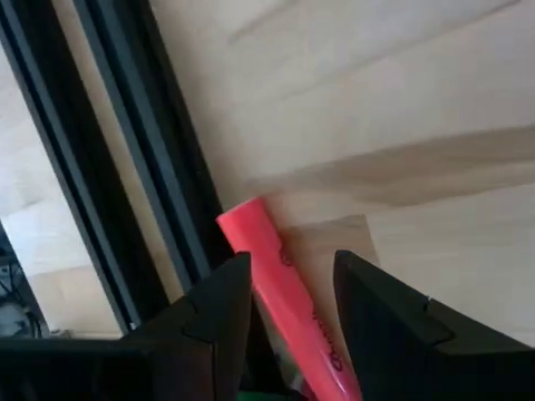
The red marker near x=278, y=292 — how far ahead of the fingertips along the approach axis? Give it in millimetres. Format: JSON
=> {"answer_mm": 24}
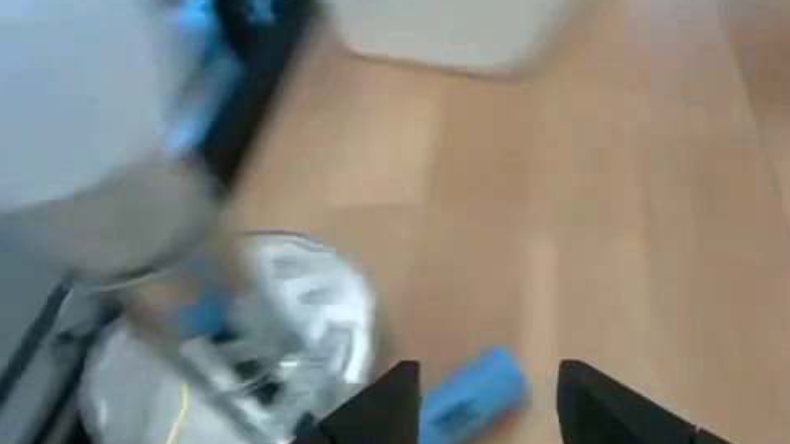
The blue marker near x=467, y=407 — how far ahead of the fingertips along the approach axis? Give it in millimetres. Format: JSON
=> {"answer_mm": 43}
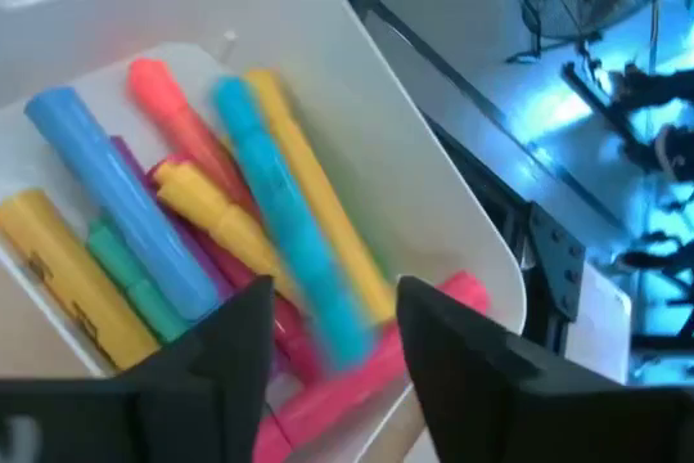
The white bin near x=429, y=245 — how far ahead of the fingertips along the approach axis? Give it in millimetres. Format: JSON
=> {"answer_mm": 73}
